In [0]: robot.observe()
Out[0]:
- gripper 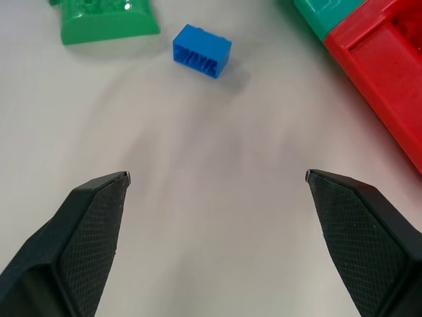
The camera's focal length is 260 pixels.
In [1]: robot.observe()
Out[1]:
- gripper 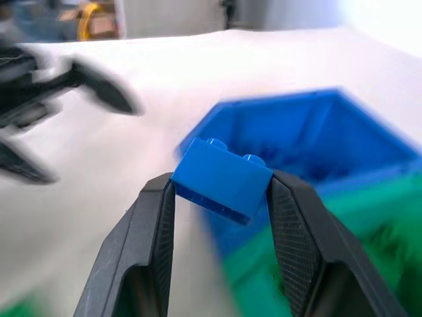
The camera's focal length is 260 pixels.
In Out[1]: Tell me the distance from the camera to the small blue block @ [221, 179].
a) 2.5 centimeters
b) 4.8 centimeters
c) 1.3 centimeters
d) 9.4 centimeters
d
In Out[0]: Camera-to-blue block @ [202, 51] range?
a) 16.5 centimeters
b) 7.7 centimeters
a
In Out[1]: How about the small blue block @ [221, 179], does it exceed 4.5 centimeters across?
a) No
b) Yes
a
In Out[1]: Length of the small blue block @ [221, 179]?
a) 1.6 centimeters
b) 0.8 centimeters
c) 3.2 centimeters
c
